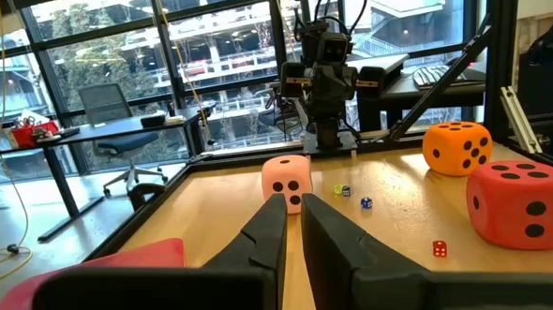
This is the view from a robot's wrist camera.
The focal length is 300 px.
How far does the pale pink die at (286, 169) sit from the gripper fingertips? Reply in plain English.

Distance from the claw tips to the pale pink die at (286, 169) is estimated at 12.7 inches.

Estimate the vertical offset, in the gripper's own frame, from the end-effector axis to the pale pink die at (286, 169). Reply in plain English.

In the tool frame, the vertical correction needed to align with the pale pink die at (286, 169) is 4.5 inches down.

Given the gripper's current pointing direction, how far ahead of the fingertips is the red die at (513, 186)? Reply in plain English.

In the gripper's forward direction, the gap from the tips to the red die at (513, 186) measures 6.9 inches.

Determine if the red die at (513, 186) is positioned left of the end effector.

no

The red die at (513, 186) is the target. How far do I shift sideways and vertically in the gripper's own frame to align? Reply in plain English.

To line the gripper up with the red die at (513, 186) in its own frame, it should move 9.6 inches right and 3.1 inches down.

